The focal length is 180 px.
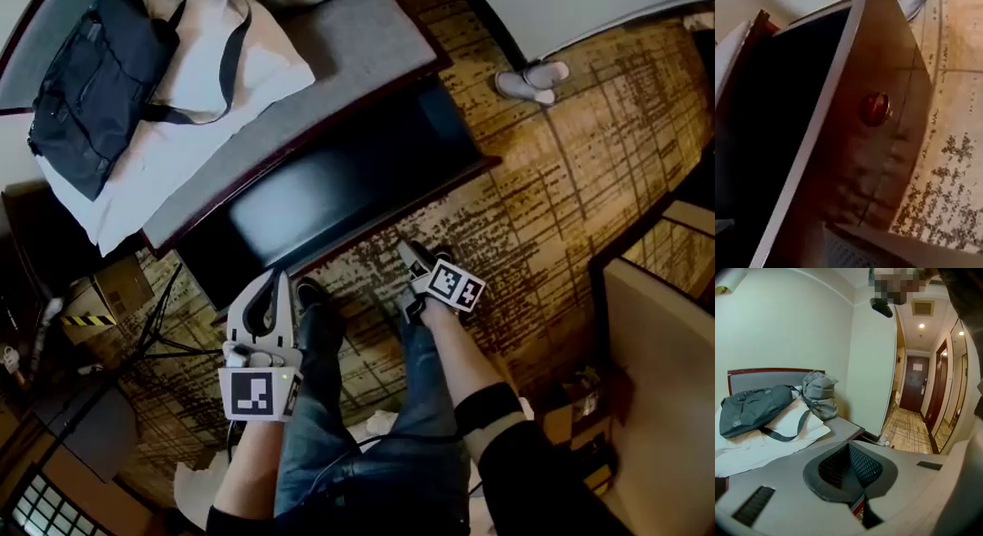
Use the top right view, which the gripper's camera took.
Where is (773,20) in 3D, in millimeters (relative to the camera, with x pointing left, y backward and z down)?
(406, -907, -697)

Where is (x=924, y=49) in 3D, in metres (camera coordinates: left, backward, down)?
(-0.263, -0.590, -0.272)

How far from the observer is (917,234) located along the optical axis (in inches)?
17.18

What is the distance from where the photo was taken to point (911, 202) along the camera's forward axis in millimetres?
473

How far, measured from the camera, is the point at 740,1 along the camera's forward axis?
0.727 metres

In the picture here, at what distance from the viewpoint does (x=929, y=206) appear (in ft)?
1.473

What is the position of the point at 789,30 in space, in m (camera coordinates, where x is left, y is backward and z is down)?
(0.104, -0.309, -0.206)

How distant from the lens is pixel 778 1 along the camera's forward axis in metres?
0.807

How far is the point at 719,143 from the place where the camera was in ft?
0.964

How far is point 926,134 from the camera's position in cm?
51.2

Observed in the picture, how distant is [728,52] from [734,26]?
683mm

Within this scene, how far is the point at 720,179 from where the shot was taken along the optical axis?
1.007 ft

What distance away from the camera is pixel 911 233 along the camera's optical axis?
1.457 ft
